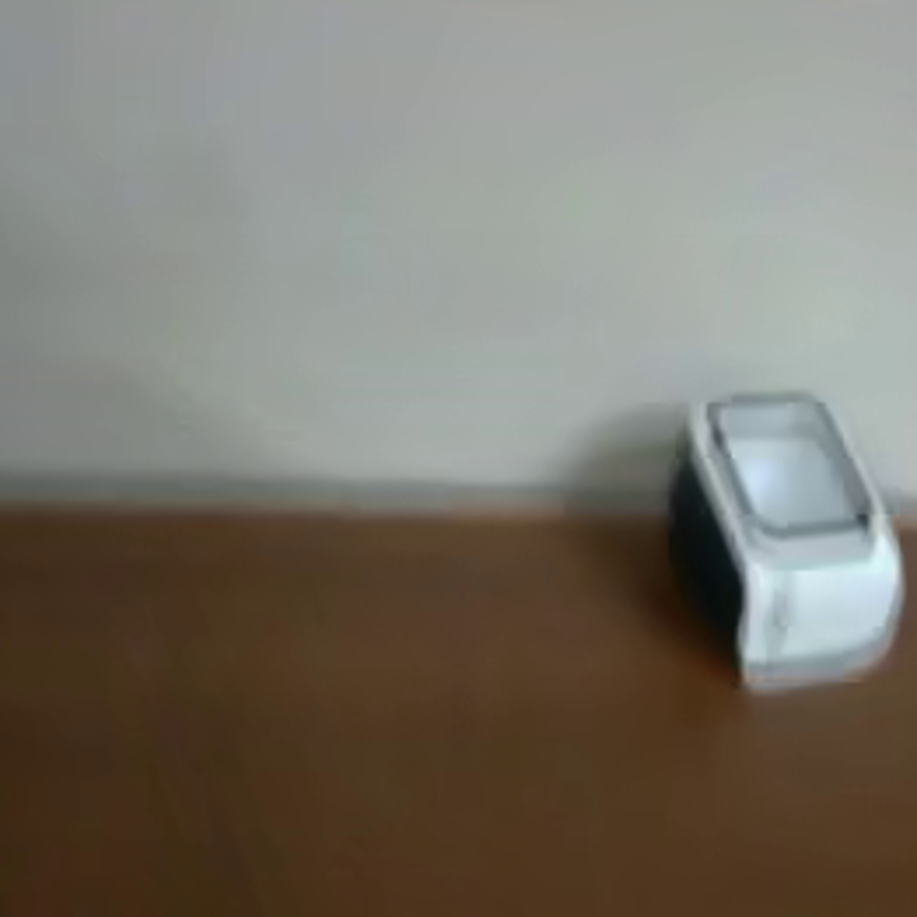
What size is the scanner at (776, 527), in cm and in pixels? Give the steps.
Real size ≈ 15.3 cm
Edges: (733, 396), (828, 681)
Size in the image = √((828 - 733)² + (681 - 396)²) = 300 px
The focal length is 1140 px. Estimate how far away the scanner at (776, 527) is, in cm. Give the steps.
Depth = focal length · real size / size in the image = 1140 · 15.3 / 300 = 58.1 cm
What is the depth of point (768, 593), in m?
0.531
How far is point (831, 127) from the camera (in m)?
0.539
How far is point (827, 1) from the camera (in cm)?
50.1
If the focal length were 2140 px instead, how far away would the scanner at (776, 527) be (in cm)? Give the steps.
Depth = focal length · real size / size in the image = 2140 · 15.3 / 300 = 109.1 cm
